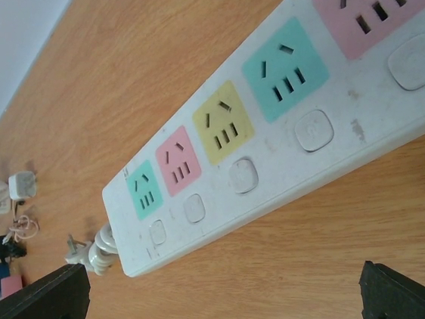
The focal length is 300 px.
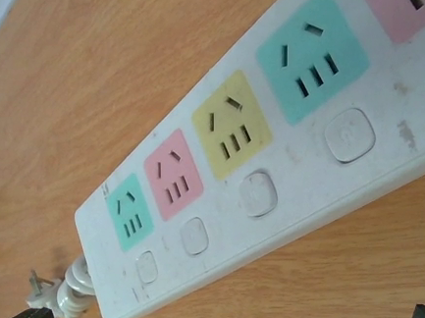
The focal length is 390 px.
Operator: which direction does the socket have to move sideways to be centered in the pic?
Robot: left
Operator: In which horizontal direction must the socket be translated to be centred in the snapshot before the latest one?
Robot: left
